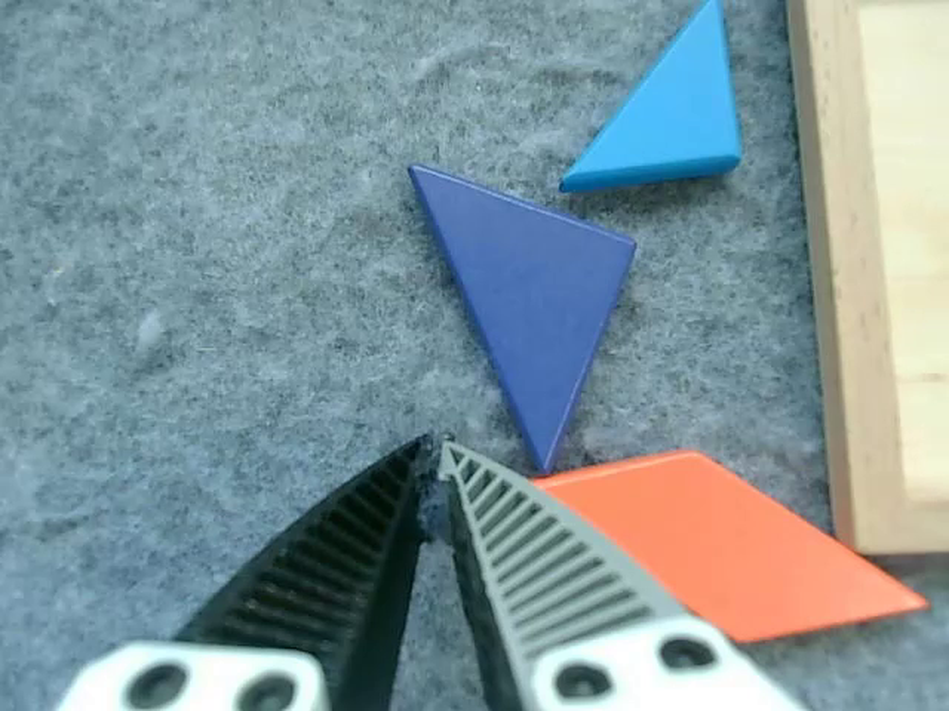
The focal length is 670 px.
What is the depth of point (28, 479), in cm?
14.2
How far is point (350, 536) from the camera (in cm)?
10.1
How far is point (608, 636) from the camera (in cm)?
7.8
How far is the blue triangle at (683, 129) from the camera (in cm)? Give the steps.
Physical span ≈ 2.4 cm
Endpoints: (634, 90), (733, 168)
Span in pixels = sqrt((733 - 634)^2 + (168 - 90)^2) = 126 px
Depth = focal length * physical span / span in pixels = 670 * 2.4 / 126 = 12.8 cm
